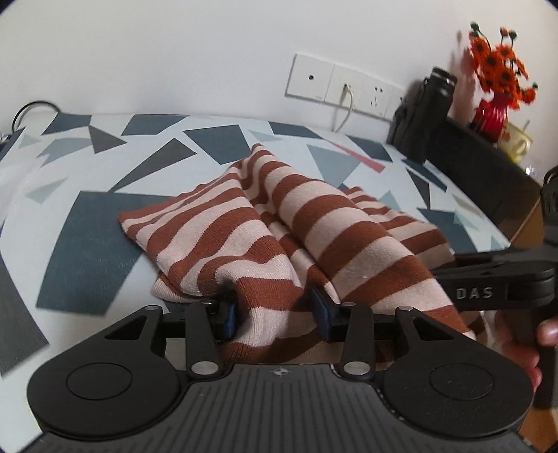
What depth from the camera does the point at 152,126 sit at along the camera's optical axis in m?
0.38

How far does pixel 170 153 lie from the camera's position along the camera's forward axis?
31.9 centimetres

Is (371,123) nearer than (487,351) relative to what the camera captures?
No

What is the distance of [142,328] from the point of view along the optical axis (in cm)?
8.3

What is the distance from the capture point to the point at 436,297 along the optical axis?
9.7cm

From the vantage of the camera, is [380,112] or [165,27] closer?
[165,27]

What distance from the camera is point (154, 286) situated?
156 millimetres

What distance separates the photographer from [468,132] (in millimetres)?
503

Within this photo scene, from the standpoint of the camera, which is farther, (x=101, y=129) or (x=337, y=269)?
(x=101, y=129)

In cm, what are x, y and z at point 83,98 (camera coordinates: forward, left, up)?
(35.3, 39.0, 26.0)

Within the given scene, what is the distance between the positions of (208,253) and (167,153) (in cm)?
23.1

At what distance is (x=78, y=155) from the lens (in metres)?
0.27

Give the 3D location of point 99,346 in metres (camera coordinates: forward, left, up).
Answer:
(0.060, 0.056, -0.036)

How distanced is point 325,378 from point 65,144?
44.9cm

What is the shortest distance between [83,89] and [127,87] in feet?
0.33

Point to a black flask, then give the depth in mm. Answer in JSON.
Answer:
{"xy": [425, 115], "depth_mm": 502}

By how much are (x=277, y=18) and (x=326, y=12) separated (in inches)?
4.16

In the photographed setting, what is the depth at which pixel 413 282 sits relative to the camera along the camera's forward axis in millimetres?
101
